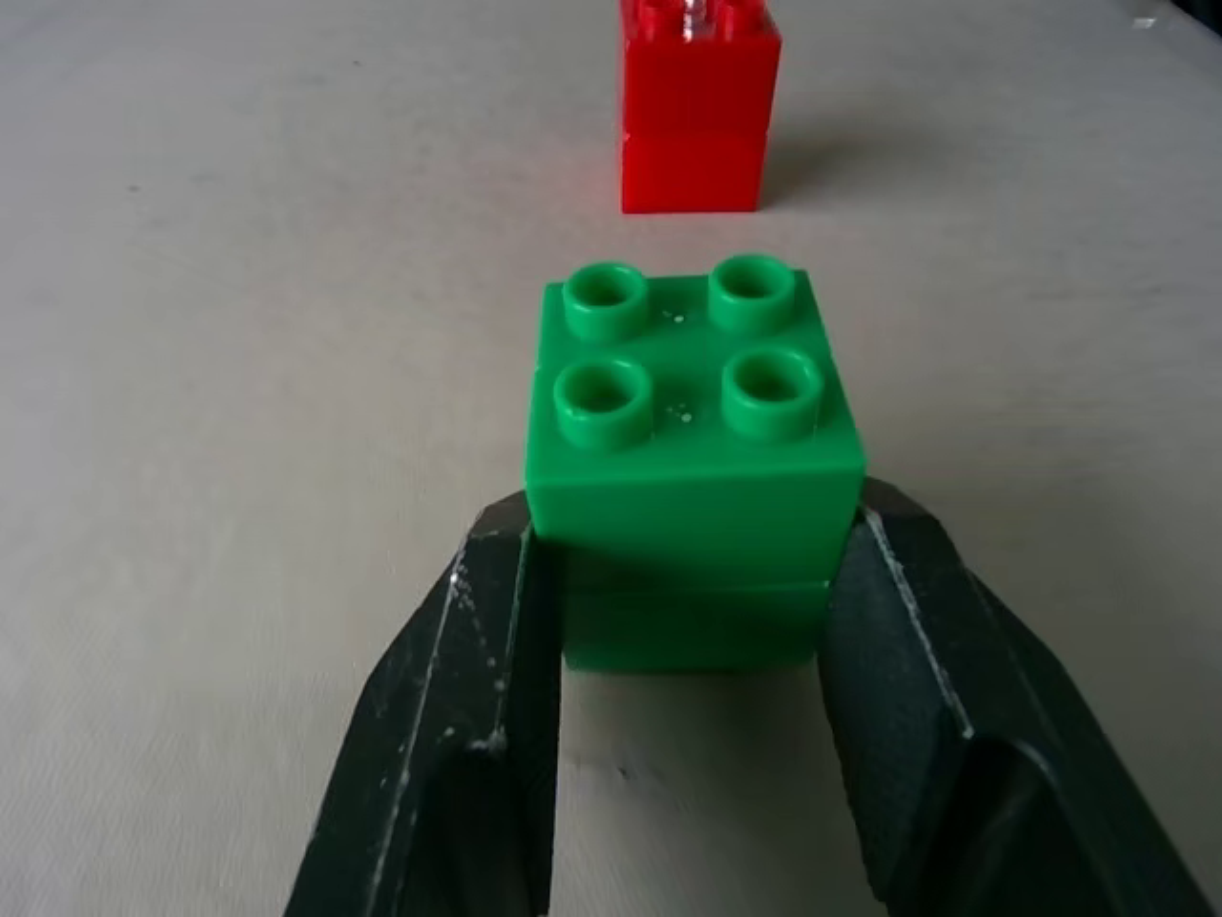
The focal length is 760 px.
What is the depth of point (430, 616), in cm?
6.9
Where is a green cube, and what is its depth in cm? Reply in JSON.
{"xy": [697, 459], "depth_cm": 7.3}
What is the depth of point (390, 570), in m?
0.104
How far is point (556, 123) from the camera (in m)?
0.188
